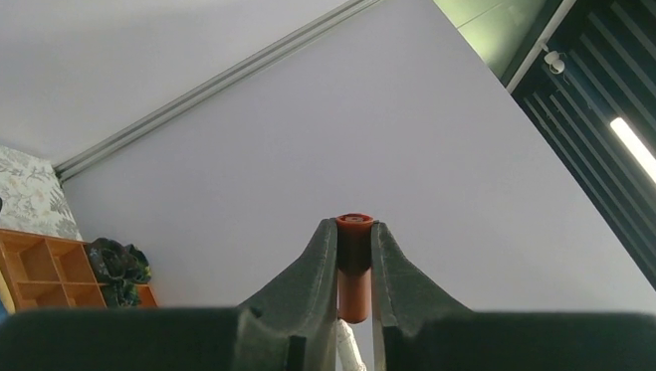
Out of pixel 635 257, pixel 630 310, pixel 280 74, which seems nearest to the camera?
pixel 630 310

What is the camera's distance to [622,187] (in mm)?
2494

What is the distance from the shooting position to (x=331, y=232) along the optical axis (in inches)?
4.99

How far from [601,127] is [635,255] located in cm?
93.5

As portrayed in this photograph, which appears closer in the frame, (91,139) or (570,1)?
(91,139)

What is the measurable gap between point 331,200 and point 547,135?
252.5cm

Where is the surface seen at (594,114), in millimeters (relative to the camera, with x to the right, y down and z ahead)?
(1575, -417, 2384)

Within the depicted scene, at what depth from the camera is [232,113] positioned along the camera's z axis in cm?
101.0

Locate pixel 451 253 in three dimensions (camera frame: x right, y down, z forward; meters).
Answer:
(0.257, 0.141, 0.876)

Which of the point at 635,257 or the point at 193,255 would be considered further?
the point at 635,257

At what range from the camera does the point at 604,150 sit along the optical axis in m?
2.475

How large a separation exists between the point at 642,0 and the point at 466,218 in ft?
5.306

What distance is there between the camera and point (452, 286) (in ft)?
2.833

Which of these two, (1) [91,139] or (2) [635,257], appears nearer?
(1) [91,139]

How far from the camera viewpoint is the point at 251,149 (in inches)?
38.95

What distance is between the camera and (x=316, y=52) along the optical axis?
1.012m

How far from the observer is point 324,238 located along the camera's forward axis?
0.400 ft

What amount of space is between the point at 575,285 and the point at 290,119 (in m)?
0.701

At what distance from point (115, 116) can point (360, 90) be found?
0.536 m

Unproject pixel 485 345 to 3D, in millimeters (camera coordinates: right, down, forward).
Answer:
(12, 12, 32)

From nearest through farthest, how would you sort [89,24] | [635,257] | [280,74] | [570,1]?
[89,24] → [280,74] → [570,1] → [635,257]

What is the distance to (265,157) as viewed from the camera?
3.222ft

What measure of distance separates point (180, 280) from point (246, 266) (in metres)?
0.145
